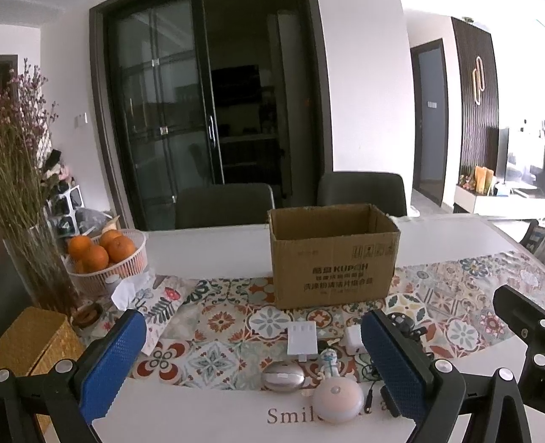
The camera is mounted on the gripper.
| the point at column 238, row 356 depth estimate | 38.6 centimeters |
| the point at column 142, row 48 → the point at column 297, row 117 length | 122.0 centimeters |
| distance between the point at column 458, row 357 and the point at column 40, row 216 | 83.4 centimeters |
| the point at column 142, row 48 distance to camera | 136.2 centimeters |
| dist the point at column 62, row 193 to the point at column 198, row 371 | 180.1 centimeters |
